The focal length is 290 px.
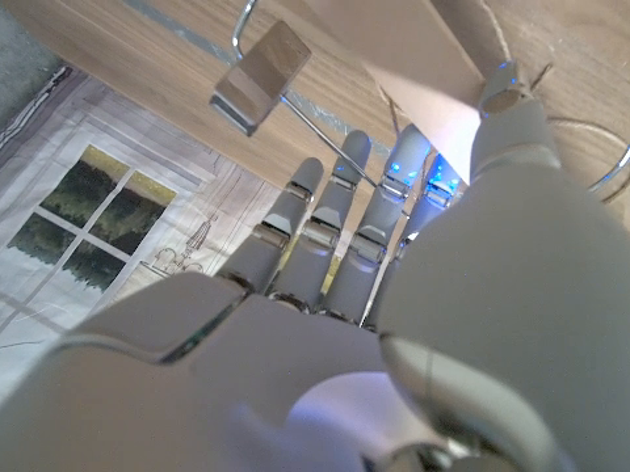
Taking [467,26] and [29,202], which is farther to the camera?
[29,202]

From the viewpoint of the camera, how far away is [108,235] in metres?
0.54

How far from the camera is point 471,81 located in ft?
0.35

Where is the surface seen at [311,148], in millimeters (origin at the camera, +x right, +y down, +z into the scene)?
(-1, -100, 371)

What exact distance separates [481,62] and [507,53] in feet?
0.05

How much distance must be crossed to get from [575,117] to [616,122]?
0.068 feet

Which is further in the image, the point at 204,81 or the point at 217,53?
the point at 204,81

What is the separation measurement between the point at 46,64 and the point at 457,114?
0.77 metres

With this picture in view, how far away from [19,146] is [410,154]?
69.3 centimetres

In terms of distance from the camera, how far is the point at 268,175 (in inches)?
20.57

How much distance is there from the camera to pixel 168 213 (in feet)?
1.80

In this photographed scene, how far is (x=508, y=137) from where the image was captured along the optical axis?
7.3cm

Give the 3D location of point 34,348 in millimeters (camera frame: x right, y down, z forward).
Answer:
(-399, 152, 488)

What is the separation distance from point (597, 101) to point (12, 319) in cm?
72.1

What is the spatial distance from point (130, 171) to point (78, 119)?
0.12 meters

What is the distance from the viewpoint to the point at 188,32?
31.9cm

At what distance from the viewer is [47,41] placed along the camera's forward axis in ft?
1.84

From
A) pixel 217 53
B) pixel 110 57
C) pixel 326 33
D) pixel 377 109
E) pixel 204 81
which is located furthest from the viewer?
pixel 110 57

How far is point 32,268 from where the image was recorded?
0.53 meters

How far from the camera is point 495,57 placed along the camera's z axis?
0.16 m

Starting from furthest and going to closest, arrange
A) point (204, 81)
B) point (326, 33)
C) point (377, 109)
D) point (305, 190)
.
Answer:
point (204, 81)
point (377, 109)
point (326, 33)
point (305, 190)

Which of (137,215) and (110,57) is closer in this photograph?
(110,57)

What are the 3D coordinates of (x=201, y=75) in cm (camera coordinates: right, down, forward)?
(-12.9, -17.4, 37.4)
